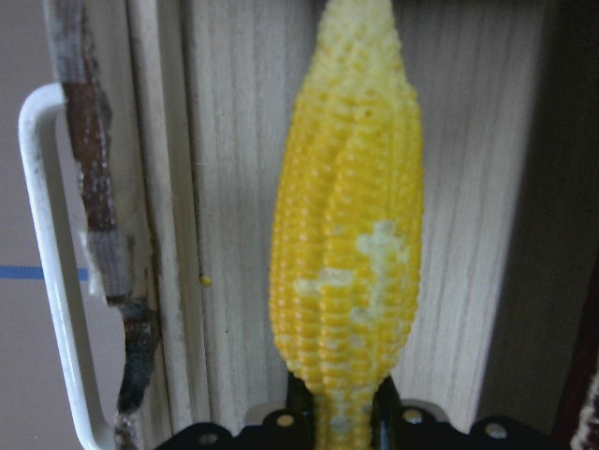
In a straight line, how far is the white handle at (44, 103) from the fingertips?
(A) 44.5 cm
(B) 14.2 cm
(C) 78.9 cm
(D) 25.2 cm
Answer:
B
